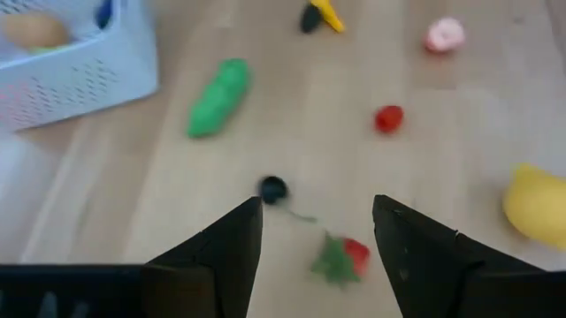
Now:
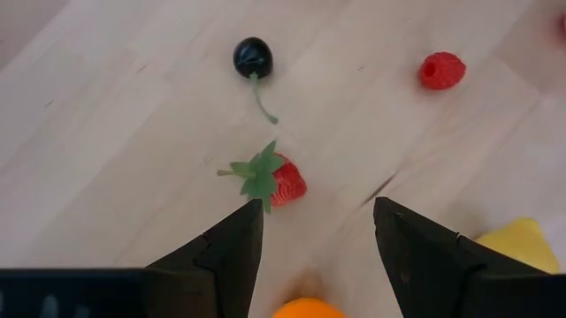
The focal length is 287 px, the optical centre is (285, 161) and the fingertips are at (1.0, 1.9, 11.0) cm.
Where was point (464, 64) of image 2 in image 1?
[398, 106]
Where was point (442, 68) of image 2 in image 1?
[388, 116]
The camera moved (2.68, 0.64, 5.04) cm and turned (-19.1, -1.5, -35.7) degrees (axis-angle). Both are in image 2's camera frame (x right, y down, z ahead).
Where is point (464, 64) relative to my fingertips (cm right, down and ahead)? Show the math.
In image 1: (398, 106)
Lens distortion: small
Without the rotation = (398, 106) rotated by (19.1, 1.5, 35.7) degrees = (458, 93)
Disparity in y = 93 − 64 = 29 px
Pixels from centre = 93 − 161 = -68 px
Depth = (focal length × move down − pixels from centre × move ahead) / disparity = (287 × 0.64 − (-68) × 5.04) / 29 = (183.68 − (-342.72)) / 29 = 526.4 / 29 = 18.2 cm
Right of the camera ≈ 11.5 cm
Down from the camera ≈ -6.2 cm
From the fingertips = (right, down, depth) − fingertips = (11.5, -6.2, 18.2) − (1.0, 1.9, 11.0) = (10.5, -8.1, 7.2) cm
Is that point where the fingertips would close? no
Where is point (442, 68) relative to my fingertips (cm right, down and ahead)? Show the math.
In image 1: (388, 116)
Lens distortion: small
Without the rotation = (388, 116) rotated by (19.1, 1.5, 35.7) degrees = (442, 96)
Disparity in y = 96 − 68 = 28 px
Pixels from centre = 96 − 161 = -65 px
Depth = (focal length × move down − pixels from centre × move ahead) / disparity = (287 × 0.64 − (-65) × 5.04) / 28 = (183.68 − (-327.6)) / 28 = 511.28 / 28 = 18.3 cm
Right of the camera = (x − centre x) × depth / focal length = (442 − 285) × 18.3 / 287 = 10.0 cm
Down from the camera = (y − centre y) × depth / focal length = (68 − 161) × 18.3 / 287 = -5.9 cm
From the fingertips = (right, down, depth) − fingertips = (10.0, -5.9, 18.3) − (1.0, 1.9, 11.0) = (9.0, -7.8, 7.3) cm
Is that point where the fingertips would close? no
